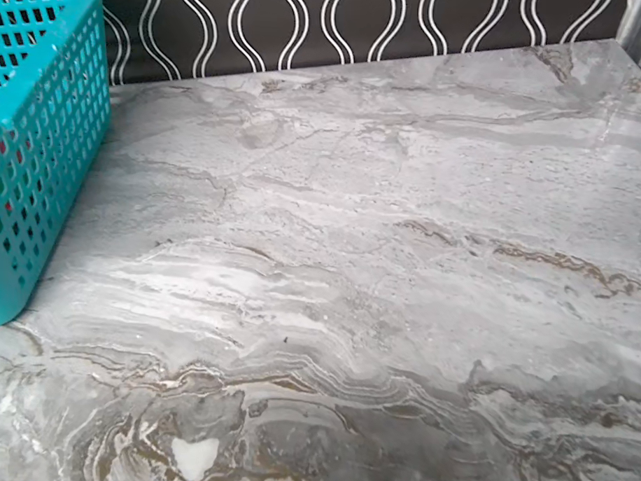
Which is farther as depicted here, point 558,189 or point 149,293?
point 558,189

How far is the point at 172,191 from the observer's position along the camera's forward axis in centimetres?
31.4

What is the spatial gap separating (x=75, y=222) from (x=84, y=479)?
0.163m

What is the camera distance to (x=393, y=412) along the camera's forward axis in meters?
0.212

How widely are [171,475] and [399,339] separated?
12.3 centimetres

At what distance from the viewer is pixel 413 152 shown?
337mm

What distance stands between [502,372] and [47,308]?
0.242 m

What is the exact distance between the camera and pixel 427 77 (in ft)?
1.333

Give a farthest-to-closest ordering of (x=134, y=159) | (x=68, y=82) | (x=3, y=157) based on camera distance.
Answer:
(x=134, y=159) > (x=68, y=82) > (x=3, y=157)

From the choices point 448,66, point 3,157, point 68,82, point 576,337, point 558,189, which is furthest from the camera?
point 448,66

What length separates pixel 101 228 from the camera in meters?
0.291

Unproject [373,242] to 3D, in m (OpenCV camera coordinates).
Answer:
(0.029, 0.002, 0.282)

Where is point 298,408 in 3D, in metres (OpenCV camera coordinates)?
(-0.011, 0.072, 0.213)

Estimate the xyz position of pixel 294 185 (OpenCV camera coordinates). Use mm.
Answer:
(-19, -34, 316)

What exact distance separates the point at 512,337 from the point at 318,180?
148 millimetres

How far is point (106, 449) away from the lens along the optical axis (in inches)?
7.80

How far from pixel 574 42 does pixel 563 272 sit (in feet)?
0.916

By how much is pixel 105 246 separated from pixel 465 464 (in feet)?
0.746

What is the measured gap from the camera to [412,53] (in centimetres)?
46.0

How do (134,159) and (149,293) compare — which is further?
(134,159)

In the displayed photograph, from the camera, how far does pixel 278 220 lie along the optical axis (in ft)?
0.967

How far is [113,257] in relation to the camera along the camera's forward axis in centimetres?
27.5

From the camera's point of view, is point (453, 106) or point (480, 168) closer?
point (480, 168)
